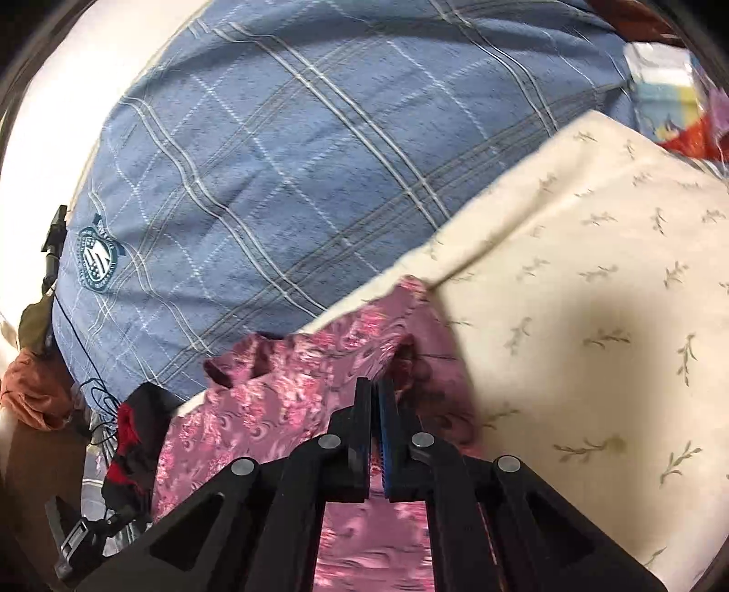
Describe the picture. A black gripper is held over a crumpled pink floral cloth, with a cream sprig-patterned fabric and a blue plaid fabric behind it.
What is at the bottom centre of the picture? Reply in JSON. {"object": "black two-fingered gripper"}
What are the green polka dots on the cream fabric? The cream fabric has small leafy sprigs on it, not polka dots.
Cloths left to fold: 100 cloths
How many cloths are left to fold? There are 100 cloths left to fold.
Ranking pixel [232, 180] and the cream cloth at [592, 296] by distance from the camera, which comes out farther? pixel [232, 180]
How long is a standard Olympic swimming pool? A standard Olympic swimming pool is 50 metres long.
